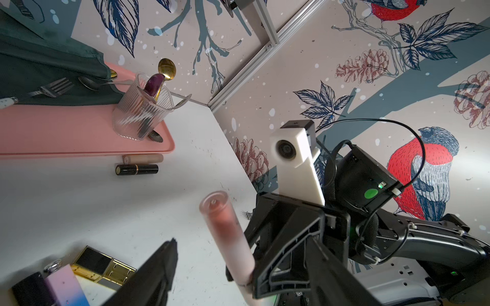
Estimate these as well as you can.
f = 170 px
In the approach direction, what's the distance between the fingertips and the pink tray at (43, 131)? About 19 cm.
how far is the pink tray at (43, 131) off the gripper centerline, left or right? 31 cm to the left.
